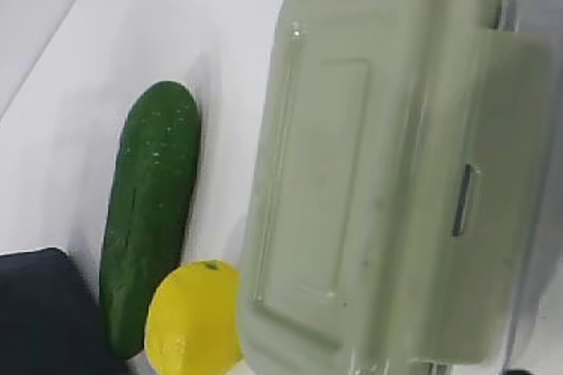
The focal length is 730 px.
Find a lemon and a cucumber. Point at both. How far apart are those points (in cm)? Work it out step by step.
Lemon: pixel (191, 321), depth ≈ 34.3 cm
Cucumber: pixel (150, 197), depth ≈ 41.6 cm
Offset in the image plane ≈ 7.4 cm
Depth offset = 41.6 − 34.3 = 7.3 cm
Straight-line distance = √(offset in the image plane² + depth offset²) = √(7.4² + 7.3²) = 10.4 cm
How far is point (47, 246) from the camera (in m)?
0.706
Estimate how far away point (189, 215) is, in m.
0.443
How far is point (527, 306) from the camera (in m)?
0.229
